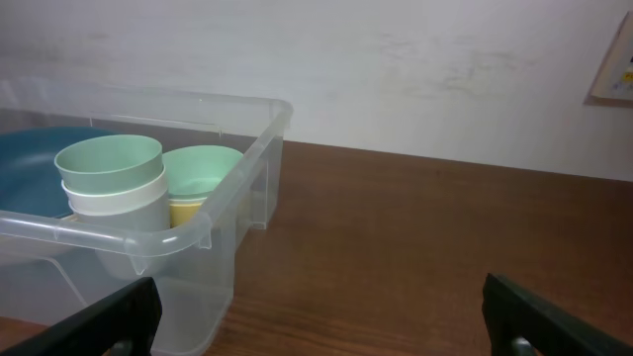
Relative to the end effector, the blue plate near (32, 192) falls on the left.
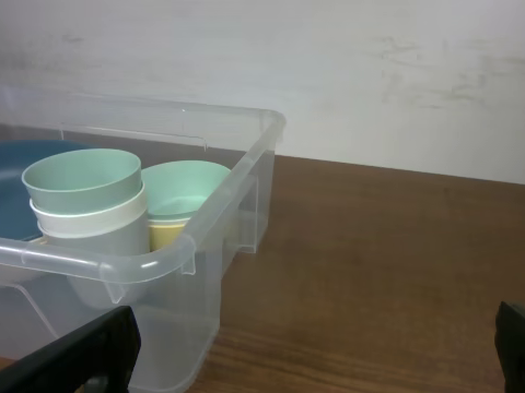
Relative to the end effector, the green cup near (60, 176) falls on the left.
